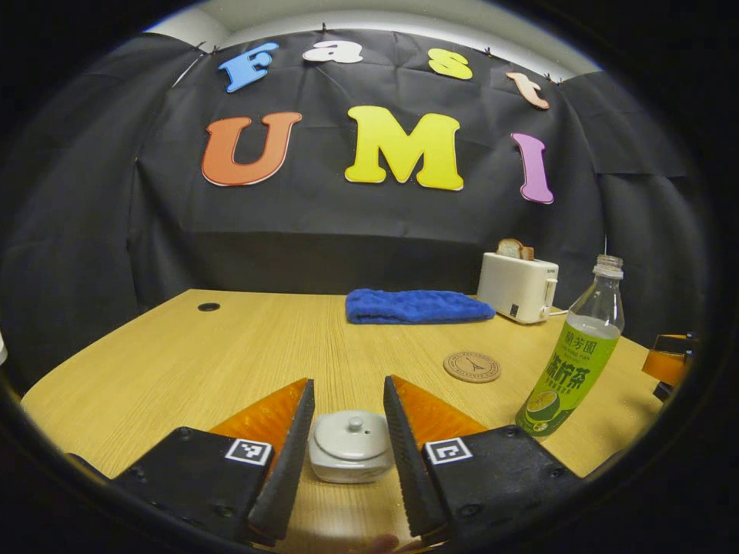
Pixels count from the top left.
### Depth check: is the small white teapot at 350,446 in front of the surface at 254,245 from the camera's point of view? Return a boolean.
True

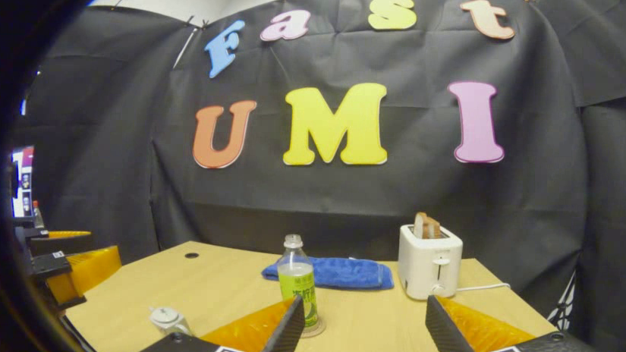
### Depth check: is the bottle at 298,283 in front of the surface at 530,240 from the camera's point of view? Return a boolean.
True

